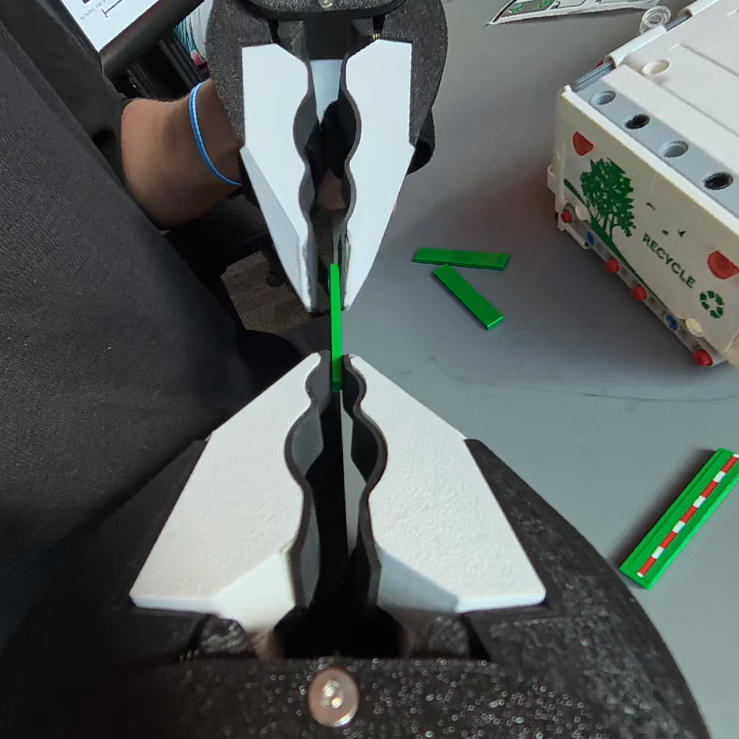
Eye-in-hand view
Give the depth of the point at (295, 177) relative to the camera. Use centimetres. No need to be exact. Return JSON.
Answer:
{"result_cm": 16}
Range to the point at (463, 537) (centimetres)? No need to be exact. Return JSON.
Answer:
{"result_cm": 7}
Give me the range from the camera to the point at (293, 254). Use centimetres. No need to be exact. Return JSON.
Answer:
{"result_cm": 16}
Of the two, the point at (531, 382) and the point at (514, 619), which is closest to the camera? Return JSON.
Answer:
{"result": "point at (514, 619)"}
Say the depth of the point at (182, 550). Use centimetres. No need to be exact. Return JSON.
Answer:
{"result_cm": 7}
